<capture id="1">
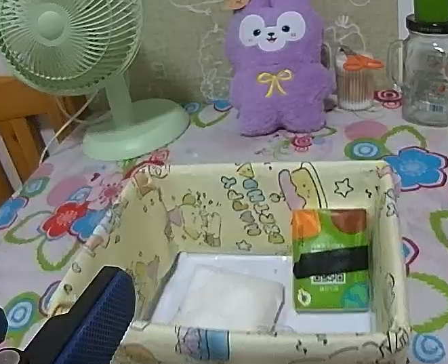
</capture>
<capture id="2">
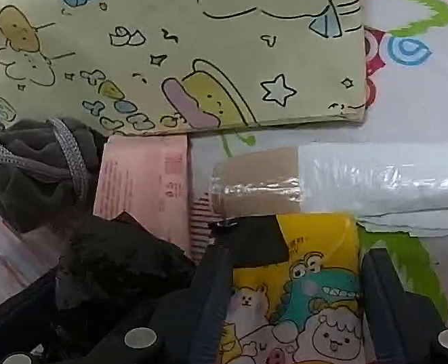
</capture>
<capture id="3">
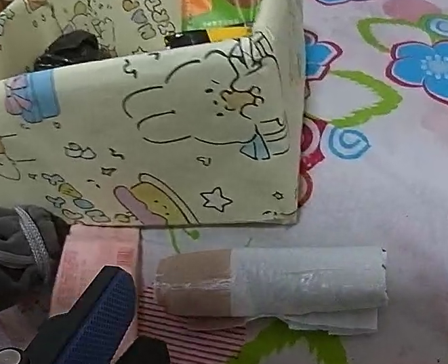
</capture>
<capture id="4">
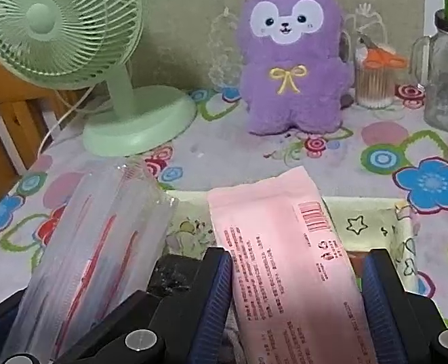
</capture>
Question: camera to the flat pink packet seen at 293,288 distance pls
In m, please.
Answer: Maybe 0.118 m.

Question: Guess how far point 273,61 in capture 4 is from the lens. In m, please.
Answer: Somewhere near 0.476 m.

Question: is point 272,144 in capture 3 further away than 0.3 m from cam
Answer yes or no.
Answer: No.

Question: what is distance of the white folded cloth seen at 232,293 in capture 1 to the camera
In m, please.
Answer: 0.293 m from the camera.

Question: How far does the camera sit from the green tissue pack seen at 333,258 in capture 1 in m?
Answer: About 0.276 m.

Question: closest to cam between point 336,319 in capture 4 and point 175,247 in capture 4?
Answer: Should be point 336,319 in capture 4.

